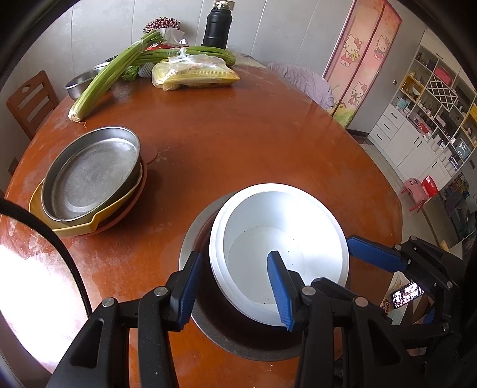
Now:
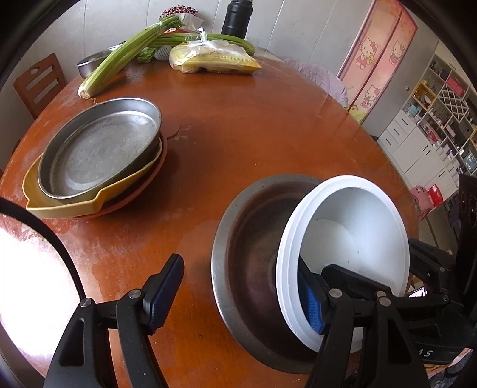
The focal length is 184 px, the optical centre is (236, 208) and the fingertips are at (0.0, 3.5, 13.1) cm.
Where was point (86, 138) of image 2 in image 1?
[79, 164]
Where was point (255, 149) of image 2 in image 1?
[229, 164]
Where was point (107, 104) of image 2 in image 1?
[94, 133]
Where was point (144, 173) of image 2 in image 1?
[130, 196]
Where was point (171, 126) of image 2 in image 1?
[152, 150]
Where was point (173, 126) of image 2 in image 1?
[153, 149]
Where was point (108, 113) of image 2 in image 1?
[96, 141]
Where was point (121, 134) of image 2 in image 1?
[109, 160]
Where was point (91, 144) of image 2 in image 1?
[84, 171]
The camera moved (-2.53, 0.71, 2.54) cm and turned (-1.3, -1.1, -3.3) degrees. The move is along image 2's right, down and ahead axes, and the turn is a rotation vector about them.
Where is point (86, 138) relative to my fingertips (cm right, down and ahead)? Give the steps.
Same point in image 1: (79, 164)
Lens distortion: too large to triangulate
Estimated depth ≈ 14.0 cm
Right of the camera ≈ -16.6 cm
Down from the camera ≈ -7.8 cm
Offset = (right, down, depth) - fingertips = (-16.6, -7.8, 14.0) - (0.0, 3.5, 13.1) = (-16.6, -11.3, 0.9) cm
Between the fingers? no
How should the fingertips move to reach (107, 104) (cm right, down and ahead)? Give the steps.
Same point in image 1: (94, 133)
Lens distortion: too large to triangulate
Estimated depth ≈ 14.8 cm
Right of the camera ≈ -15.1 cm
Down from the camera ≈ -12.1 cm
Offset = (right, down, depth) - fingertips = (-15.1, -12.1, 14.8) - (0.0, 3.5, 13.1) = (-15.1, -15.6, 1.7) cm
Between the fingers? no
